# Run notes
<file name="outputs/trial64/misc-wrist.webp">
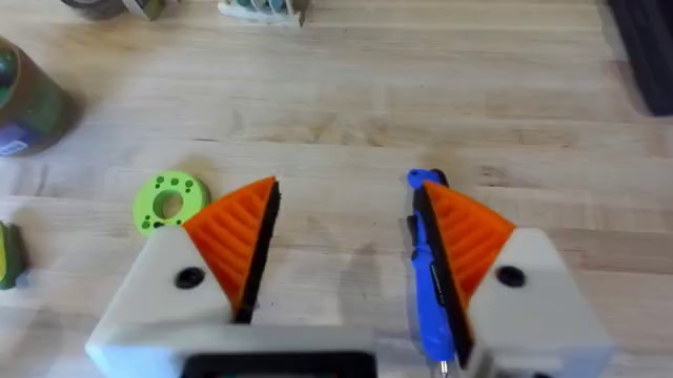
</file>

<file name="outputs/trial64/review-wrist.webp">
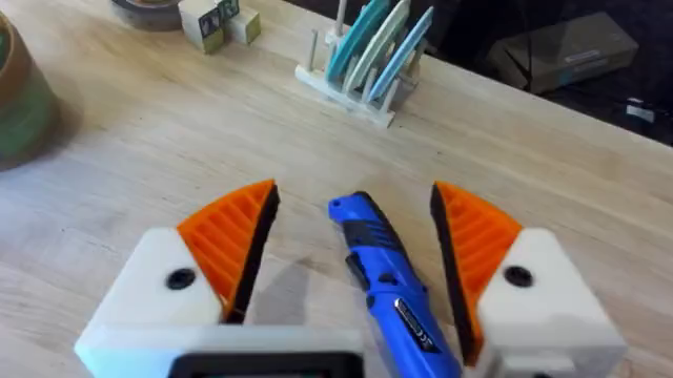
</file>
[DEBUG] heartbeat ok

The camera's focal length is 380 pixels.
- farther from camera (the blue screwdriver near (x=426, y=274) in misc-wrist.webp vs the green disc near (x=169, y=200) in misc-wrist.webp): the green disc
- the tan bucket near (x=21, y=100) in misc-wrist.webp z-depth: 459 millimeters
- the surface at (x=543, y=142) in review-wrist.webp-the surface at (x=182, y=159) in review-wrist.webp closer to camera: the surface at (x=182, y=159) in review-wrist.webp
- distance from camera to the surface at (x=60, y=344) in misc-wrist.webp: 443 millimeters
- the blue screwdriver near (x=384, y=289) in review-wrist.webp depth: 329 millimeters
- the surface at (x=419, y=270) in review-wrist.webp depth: 379 millimeters
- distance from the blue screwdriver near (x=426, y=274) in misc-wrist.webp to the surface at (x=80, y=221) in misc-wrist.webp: 433 millimeters
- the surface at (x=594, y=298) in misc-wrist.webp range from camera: 415 millimeters
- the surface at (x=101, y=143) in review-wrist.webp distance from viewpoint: 394 millimeters
